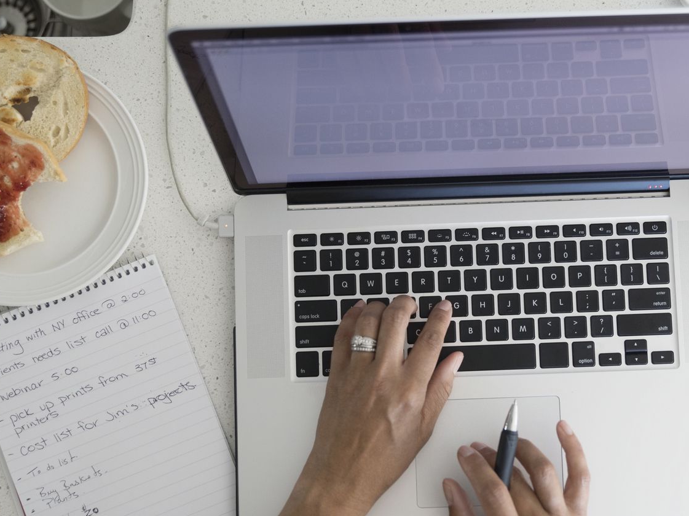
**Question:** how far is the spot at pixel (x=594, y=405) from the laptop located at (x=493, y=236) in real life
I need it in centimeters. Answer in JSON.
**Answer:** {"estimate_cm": 13.9}

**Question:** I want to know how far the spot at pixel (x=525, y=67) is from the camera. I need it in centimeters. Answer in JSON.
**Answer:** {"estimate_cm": 55.0}

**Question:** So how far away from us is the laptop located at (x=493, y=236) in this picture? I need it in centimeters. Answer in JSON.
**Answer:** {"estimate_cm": 65.7}

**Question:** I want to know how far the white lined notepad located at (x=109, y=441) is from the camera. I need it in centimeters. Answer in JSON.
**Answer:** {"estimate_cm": 65.9}

